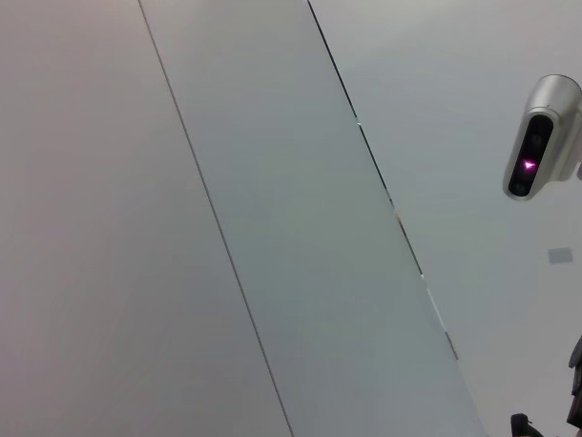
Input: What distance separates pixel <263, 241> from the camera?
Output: About 67.8 centimetres from the camera.
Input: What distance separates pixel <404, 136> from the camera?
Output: About 92.7 centimetres from the camera.
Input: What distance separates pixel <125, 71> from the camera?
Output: About 61.7 centimetres from the camera.
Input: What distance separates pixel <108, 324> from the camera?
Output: About 48.5 centimetres from the camera.
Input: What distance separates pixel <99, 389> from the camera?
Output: About 45.7 centimetres from the camera.
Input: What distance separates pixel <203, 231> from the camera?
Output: About 61.0 centimetres from the camera.
